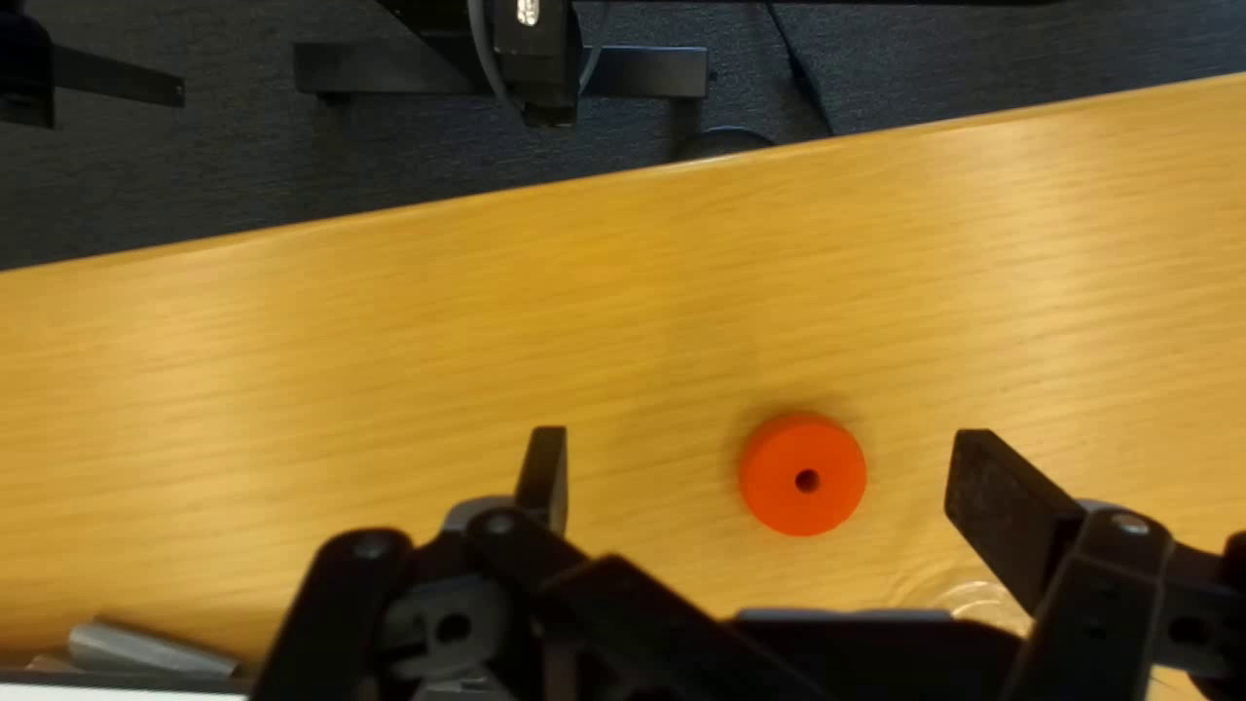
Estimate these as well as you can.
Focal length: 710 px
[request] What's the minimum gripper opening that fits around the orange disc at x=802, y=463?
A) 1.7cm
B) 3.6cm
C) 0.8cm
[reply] B
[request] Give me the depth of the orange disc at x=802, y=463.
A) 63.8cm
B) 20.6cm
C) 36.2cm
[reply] B
